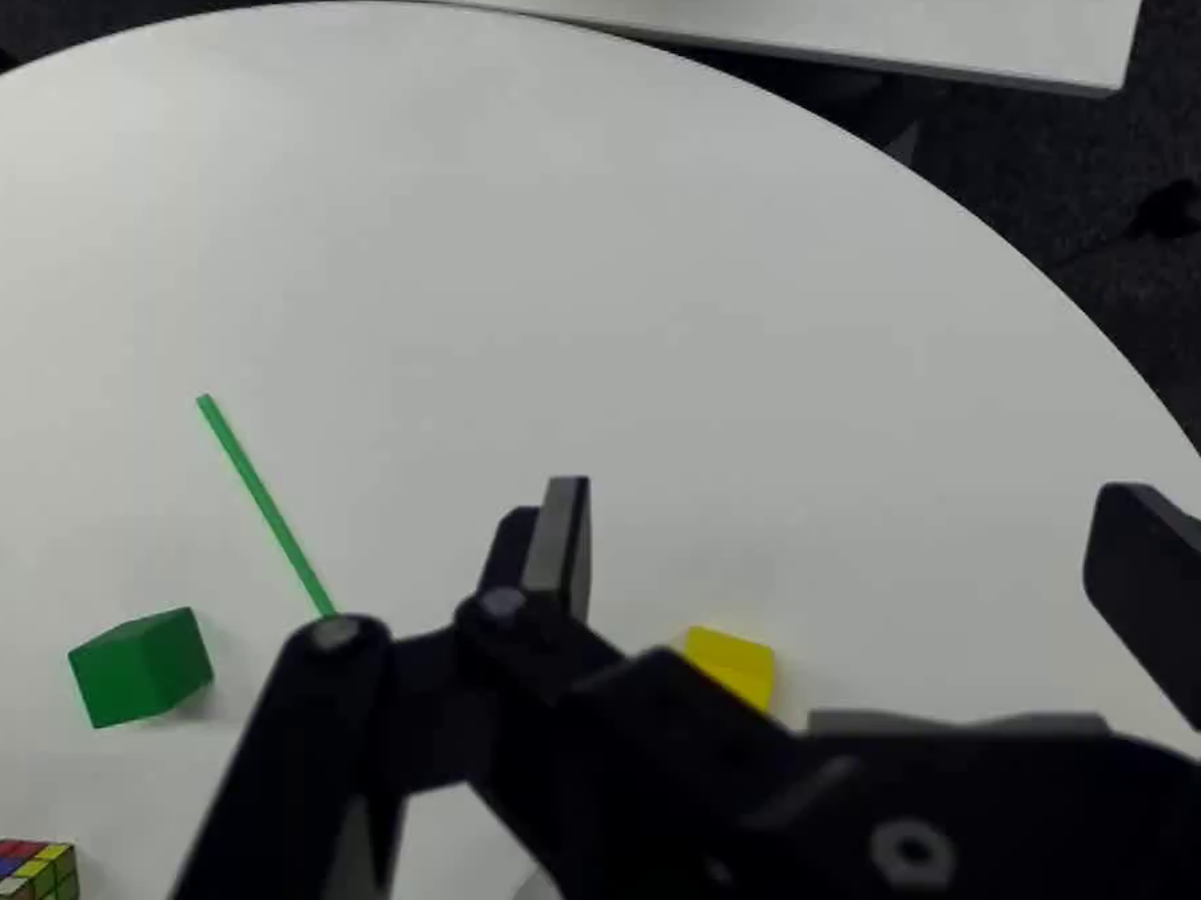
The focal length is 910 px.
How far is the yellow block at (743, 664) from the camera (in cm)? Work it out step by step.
Real size ~ 5.7 cm
Edges: (691, 630), (772, 684)
Size in the image = sqrt((772 - 691)**2 + (684 - 630)**2) = 97 px
Depth = focal length * real size / size in the image = 910 * 5.7 / 97 = 53.5 cm
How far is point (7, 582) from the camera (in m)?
0.587
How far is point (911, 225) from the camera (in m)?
0.506
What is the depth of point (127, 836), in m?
0.602
